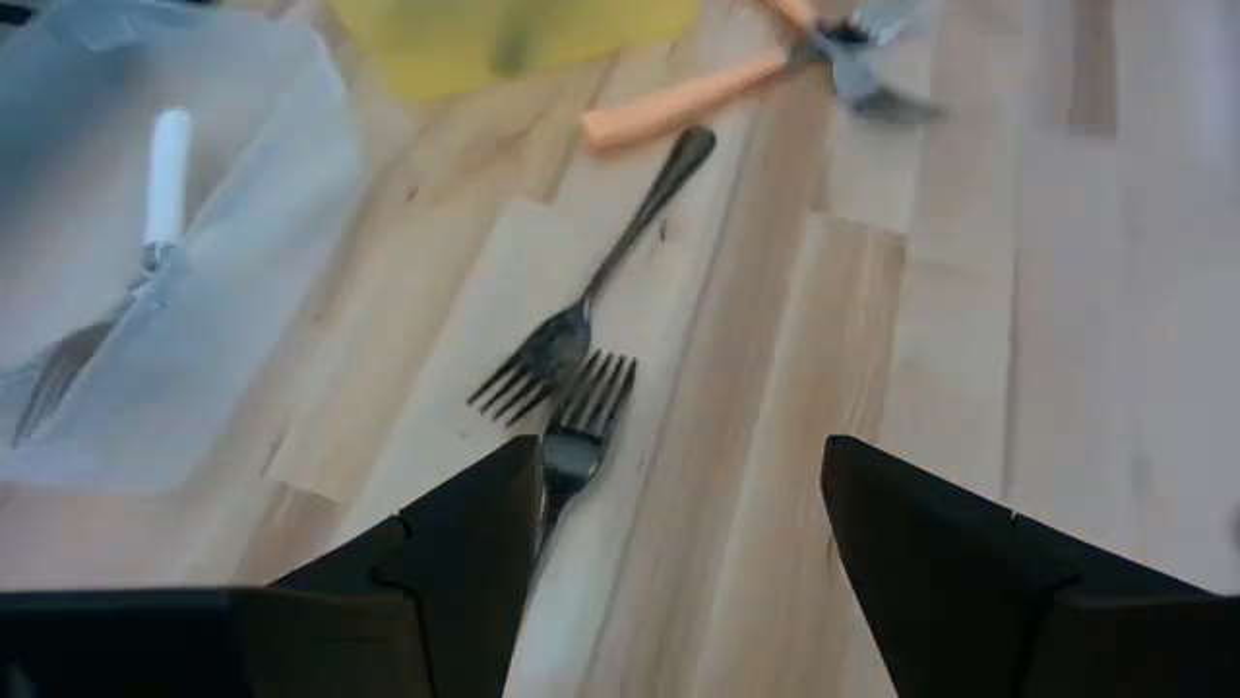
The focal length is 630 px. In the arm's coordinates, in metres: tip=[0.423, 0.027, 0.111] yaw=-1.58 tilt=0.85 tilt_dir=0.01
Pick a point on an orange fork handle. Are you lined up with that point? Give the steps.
Orange fork handle: pixel (665, 109)
Where the gripper would land if it went straight down: (666, 578)
Error right in the image ≈ 0.005 m
Error up in the image ≈ 0.211 m
Image right, in the arm's axes = (cos(yaw), sin(yaw)) = (cos(-1.58), sin(-1.58)) = (-0.009, -1.000)
Image up, in the arm's axes = (-sin(yaw), cos(yaw)) = (1.000, -0.009)
Move = error right * image right + error up * image up = 0.005 * (-0.009, -1.000) + 0.211 * (1.000, -0.009) = (0.211, -0.007) m
Goal = tip + move = (0.423, 0.027) + (0.211, -0.007) = (0.634, 0.020) m
Length of the move = sqrt(0.211^2 + (-0.007)^2) = 0.211 m
Lined up (within 0.02 m)? 0.211 >= 0.02, so no
